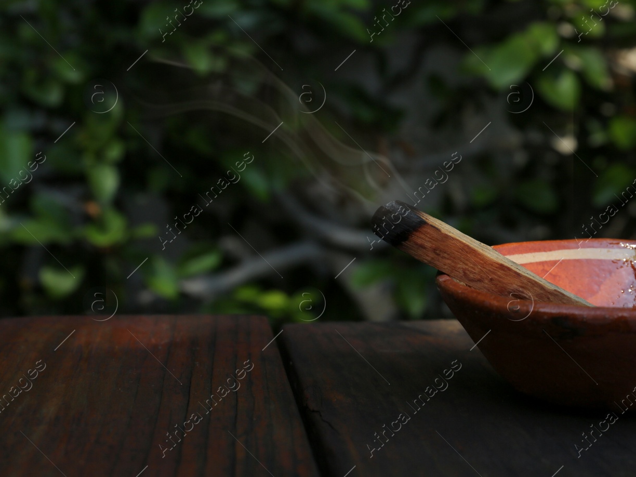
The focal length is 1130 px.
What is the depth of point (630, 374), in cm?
42.8
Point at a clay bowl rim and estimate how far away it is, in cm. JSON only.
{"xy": [630, 313], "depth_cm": 41.6}
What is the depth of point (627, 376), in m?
0.429
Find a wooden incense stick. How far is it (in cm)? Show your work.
Pixel: (463, 256)
Opposite edges: (373, 216), (593, 304)
Size in the image = √((593 - 373)² + (304 - 216)²) = 237 px
Actual size ≈ 9.6 cm
Distance from the camera = focal length × actual size / size in the image = 1130 × 9.6 / 237 = 45.8 cm
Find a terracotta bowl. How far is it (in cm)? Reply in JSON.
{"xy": [629, 321], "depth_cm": 41.5}
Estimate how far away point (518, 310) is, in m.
0.426
